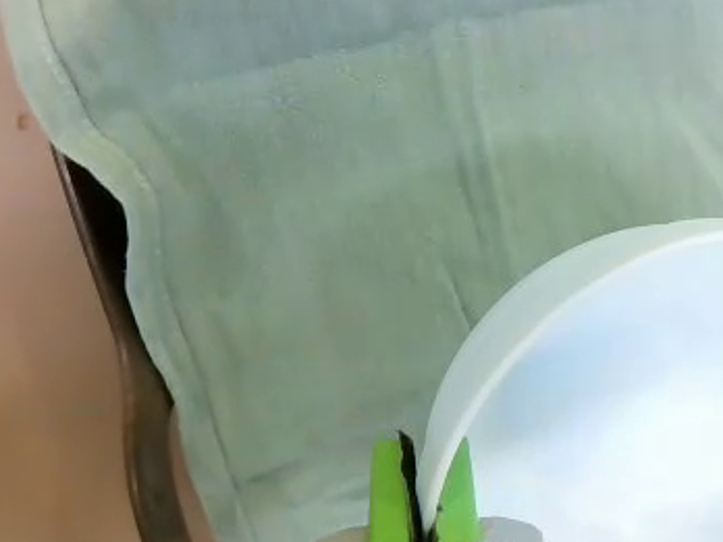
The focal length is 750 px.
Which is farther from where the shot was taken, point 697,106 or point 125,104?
point 697,106

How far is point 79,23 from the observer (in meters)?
0.150

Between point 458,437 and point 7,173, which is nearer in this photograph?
point 458,437

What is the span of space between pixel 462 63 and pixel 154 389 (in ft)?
0.363

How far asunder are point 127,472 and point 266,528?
4.0 centimetres

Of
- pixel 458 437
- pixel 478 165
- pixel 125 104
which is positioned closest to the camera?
pixel 458 437

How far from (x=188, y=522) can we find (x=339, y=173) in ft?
0.344

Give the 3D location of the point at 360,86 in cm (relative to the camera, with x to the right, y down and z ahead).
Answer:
(0.0, -4.2, 16.8)

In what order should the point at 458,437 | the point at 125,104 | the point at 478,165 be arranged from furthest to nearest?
the point at 478,165 → the point at 125,104 → the point at 458,437

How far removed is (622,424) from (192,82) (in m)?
0.132

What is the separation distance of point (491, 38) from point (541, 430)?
0.095 meters

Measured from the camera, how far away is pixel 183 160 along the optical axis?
6.40 inches

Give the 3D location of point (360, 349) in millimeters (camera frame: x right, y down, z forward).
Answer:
(0, 20, 186)

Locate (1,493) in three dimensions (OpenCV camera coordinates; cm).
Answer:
(-10.0, 6.3, 18.9)

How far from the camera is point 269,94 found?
16.4cm

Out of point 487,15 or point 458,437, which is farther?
point 487,15

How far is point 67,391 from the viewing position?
0.602 feet

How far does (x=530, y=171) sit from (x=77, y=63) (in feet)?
0.364

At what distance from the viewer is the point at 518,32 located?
173 millimetres

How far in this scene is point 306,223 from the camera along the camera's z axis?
174 mm

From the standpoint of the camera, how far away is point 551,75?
0.178m

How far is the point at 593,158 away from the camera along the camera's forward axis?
0.611 feet

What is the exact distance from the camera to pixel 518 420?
0.175 metres
